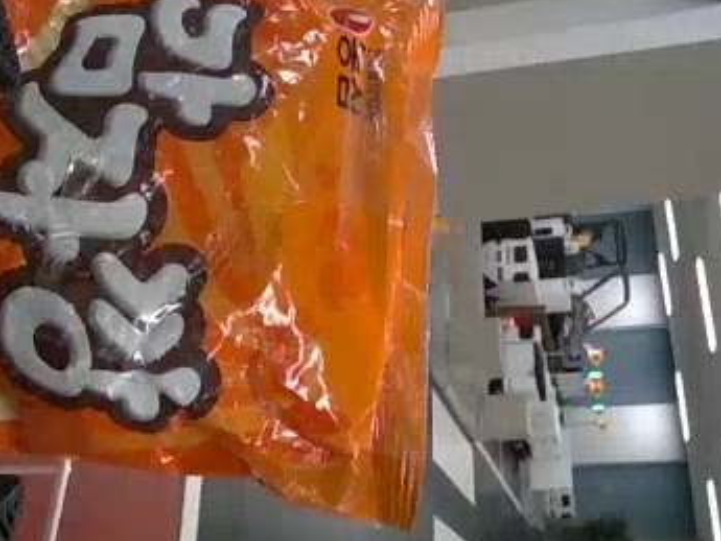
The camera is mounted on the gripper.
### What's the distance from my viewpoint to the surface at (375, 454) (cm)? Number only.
20.9

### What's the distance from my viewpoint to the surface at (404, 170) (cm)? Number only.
22.5

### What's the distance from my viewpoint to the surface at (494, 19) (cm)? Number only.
26.6

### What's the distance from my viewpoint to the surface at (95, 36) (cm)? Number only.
22.5

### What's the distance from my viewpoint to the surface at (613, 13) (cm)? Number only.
25.6

